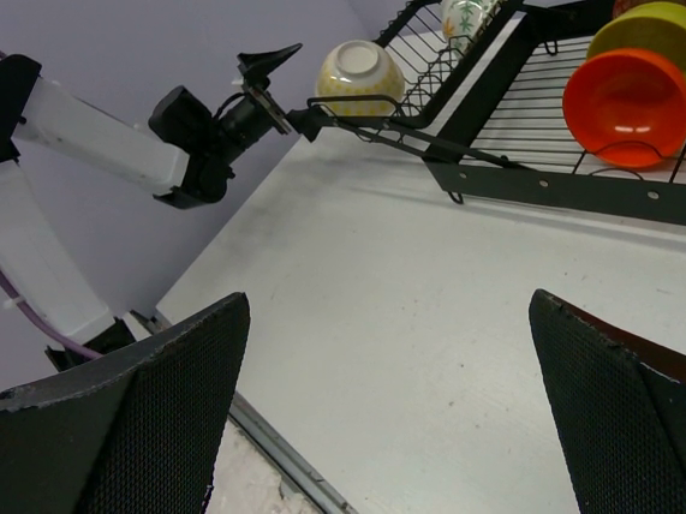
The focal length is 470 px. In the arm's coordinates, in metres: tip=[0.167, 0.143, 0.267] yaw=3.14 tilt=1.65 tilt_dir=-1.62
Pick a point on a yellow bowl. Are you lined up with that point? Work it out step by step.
Yellow bowl: pixel (666, 28)
Spot straight below the gripper: (595, 503)
Offset right in the image ≈ 0.181 m
Offset up in the image ≈ 0.316 m
Image right, in the arm's axes = (cos(yaw), sin(yaw)) = (cos(3.14), sin(3.14)) = (-1.000, 0.002)
Image up, in the arm's axes = (-sin(yaw), cos(yaw)) = (-0.002, -1.000)
Move = offset right * image right + offset up * image up = 0.181 * (-1.000, 0.002) + 0.316 * (-0.002, -1.000) = (-0.182, -0.316) m
New position = tip + move = (0.167, 0.143) + (-0.182, -0.316) = (-0.015, -0.173) m
Distance to move = sqrt((-0.182)^2 + (-0.316)^2) = 0.365 m
Lined up (within 0.02 m)? 0.365 >= 0.02, so no
